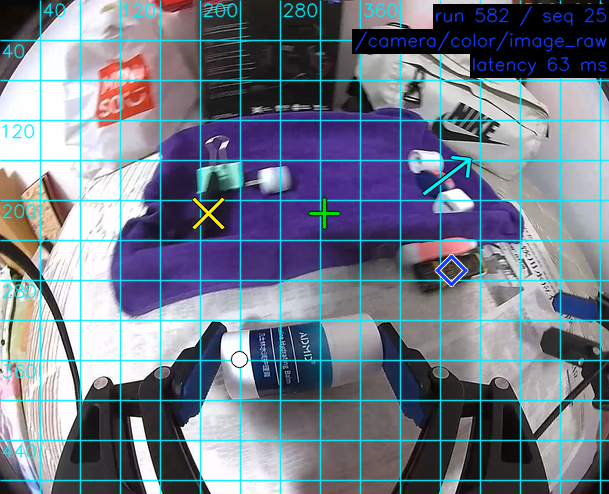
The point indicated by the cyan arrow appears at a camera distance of 28.8 centimetres.
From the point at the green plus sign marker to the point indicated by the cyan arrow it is 31.2 centimetres.
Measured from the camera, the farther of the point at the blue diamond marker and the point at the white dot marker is the point at the blue diamond marker.
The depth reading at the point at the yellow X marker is 15.9 centimetres.
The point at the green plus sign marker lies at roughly 19.0 centimetres from the camera.
